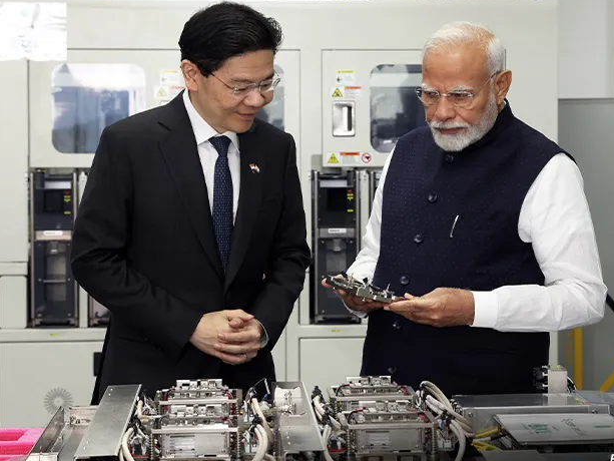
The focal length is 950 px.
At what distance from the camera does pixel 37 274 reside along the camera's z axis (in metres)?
4.16

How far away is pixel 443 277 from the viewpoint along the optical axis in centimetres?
221

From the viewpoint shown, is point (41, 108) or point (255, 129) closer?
point (255, 129)

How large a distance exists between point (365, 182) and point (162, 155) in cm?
213

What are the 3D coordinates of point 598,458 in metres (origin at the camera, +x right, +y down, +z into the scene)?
(0.44, 0.35, 1.42)

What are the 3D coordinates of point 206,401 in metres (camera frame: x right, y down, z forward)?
(-0.17, 0.29, 1.61)

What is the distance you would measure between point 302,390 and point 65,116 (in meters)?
2.74

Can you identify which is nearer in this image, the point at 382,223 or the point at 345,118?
the point at 382,223

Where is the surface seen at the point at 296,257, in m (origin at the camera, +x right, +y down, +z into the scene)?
(-0.02, 0.07, 2.37)

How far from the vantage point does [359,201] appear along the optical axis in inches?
167

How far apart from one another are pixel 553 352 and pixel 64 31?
2.57 meters

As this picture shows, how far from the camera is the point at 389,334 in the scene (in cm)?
228

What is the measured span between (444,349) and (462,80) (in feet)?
2.04

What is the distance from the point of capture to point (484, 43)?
7.18ft

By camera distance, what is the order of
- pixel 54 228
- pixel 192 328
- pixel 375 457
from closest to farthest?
pixel 375 457 < pixel 192 328 < pixel 54 228

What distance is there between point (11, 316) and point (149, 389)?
7.27ft

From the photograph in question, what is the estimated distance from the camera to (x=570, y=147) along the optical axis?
15.1ft

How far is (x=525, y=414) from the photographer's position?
1.65 m

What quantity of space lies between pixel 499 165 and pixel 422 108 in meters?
2.09

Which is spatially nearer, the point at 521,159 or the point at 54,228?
the point at 521,159

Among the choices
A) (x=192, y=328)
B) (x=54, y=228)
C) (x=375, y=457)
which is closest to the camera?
(x=375, y=457)

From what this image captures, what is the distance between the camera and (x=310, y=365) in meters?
4.22

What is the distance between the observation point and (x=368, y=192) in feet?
13.9
